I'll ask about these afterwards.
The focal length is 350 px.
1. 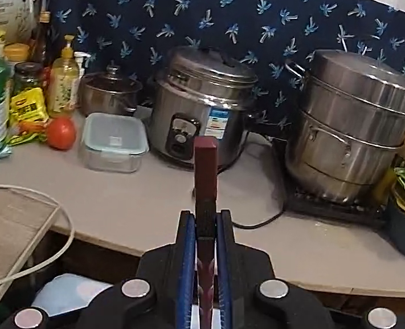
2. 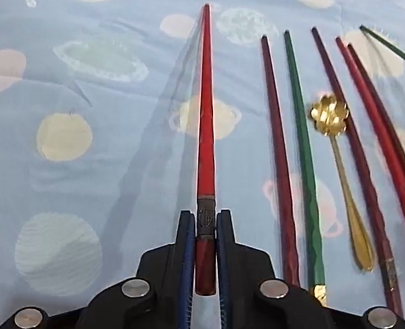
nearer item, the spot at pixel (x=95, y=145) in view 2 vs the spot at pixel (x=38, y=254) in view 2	the spot at pixel (x=38, y=254) in view 2
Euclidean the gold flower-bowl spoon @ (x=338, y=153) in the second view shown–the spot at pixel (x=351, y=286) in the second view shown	88 mm
